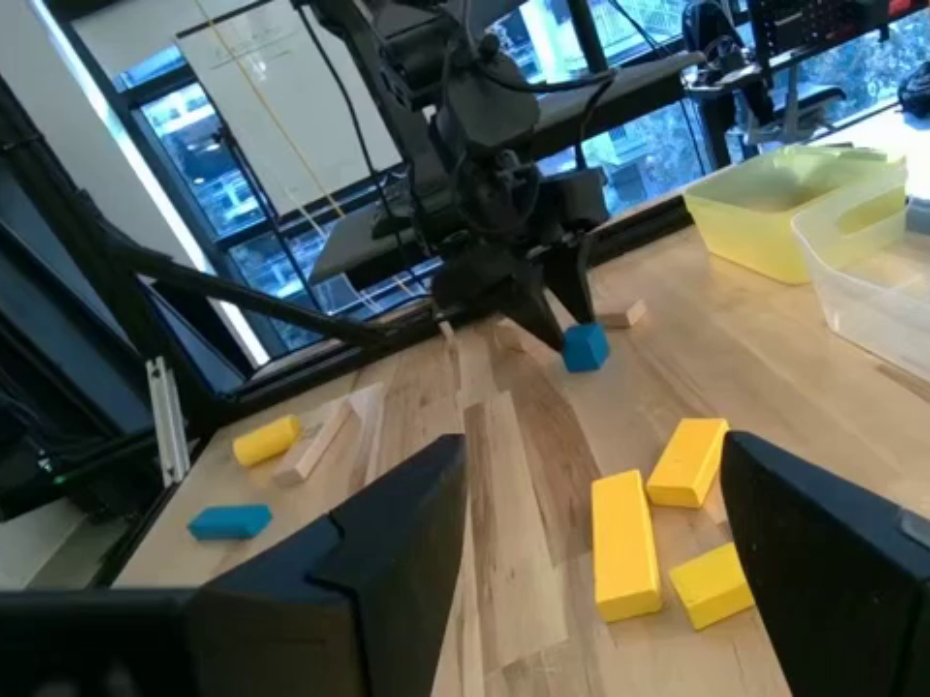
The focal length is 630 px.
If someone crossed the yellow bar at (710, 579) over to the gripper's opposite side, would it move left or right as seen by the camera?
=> left
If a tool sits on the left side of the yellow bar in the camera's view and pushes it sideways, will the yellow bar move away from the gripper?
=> yes
